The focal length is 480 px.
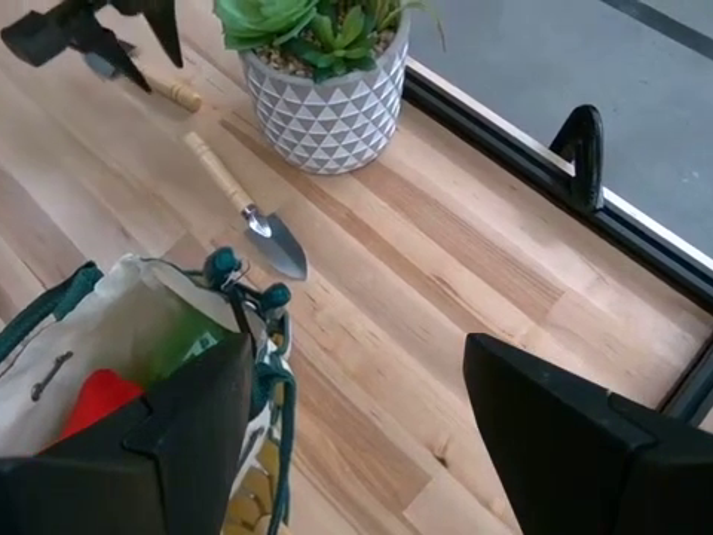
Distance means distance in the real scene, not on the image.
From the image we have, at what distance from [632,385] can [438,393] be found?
0.14m

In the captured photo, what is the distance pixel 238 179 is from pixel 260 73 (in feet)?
0.42

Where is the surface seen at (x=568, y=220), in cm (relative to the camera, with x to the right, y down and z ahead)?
(17.8, -4.0, 42.2)

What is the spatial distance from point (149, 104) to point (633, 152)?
135.7 centimetres

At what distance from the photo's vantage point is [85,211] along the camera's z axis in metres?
0.43

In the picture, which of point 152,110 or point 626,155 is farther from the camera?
point 626,155

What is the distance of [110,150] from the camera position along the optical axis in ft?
1.50

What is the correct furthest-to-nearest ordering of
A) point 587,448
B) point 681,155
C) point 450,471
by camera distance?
point 681,155
point 450,471
point 587,448

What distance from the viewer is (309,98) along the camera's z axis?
13.30 inches

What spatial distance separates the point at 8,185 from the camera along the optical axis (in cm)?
44.3

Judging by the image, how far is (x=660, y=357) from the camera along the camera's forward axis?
38.2 cm

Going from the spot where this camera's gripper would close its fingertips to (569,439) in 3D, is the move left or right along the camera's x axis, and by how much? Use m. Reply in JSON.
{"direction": "right", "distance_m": 0.028}

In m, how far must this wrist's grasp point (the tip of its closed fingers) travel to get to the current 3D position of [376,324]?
0.29

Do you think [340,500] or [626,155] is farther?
[626,155]

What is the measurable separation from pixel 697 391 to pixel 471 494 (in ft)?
0.57

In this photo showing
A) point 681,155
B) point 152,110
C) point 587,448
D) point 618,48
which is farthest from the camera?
point 618,48

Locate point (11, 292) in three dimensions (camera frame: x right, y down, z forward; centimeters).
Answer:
(-30.8, 2.2, 40.5)

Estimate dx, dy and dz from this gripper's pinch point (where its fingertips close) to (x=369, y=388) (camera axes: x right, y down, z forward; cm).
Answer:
(0.7, 7.5, 26.6)

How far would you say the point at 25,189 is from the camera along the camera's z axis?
1.449ft

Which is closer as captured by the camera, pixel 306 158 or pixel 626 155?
pixel 306 158

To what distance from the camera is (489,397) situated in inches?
3.74

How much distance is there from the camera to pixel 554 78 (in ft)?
4.91

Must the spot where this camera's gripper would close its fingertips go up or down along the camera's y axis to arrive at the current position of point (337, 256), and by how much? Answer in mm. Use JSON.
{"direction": "up", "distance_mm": 28}

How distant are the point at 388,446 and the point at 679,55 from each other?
5.530ft

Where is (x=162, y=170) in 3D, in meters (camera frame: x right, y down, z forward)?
(-0.186, -0.093, 0.448)

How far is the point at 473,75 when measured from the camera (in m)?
1.51
